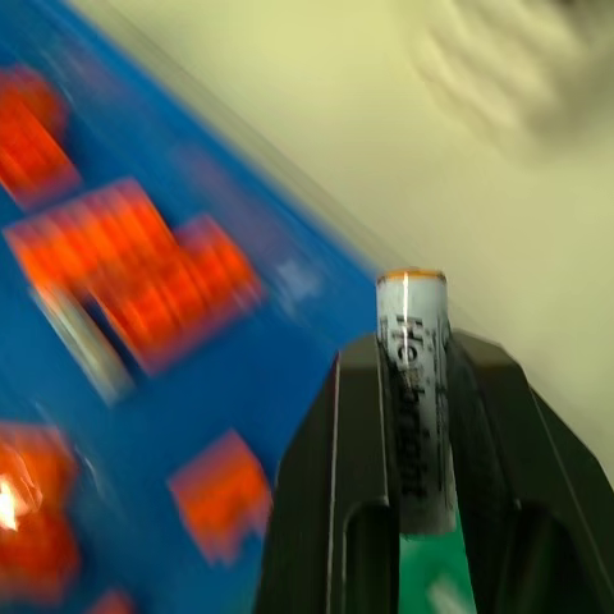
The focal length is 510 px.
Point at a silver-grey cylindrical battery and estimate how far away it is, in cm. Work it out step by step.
Pixel: (413, 398)
Edges: (410, 270), (421, 535)
Apparent size = sqrt((421 - 410)^2 + (535 - 270)^2) = 265 px
True size: about 4.6 cm
Distance from the camera = focal length * true size / apparent size = 510 * 4.6 / 265 = 8.9 cm
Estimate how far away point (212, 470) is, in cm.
19.6
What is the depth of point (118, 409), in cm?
20.2
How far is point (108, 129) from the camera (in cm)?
25.5
